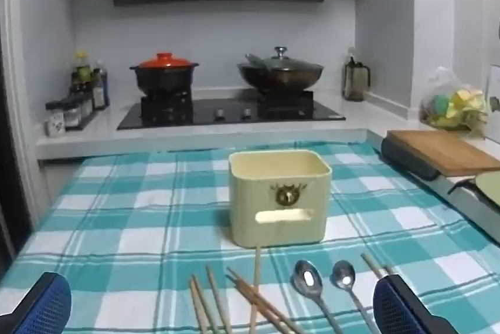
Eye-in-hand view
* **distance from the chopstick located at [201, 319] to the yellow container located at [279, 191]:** 22.8 cm
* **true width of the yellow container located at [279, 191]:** 15.9 cm
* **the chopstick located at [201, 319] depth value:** 43.5 cm
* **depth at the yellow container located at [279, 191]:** 55.3 cm
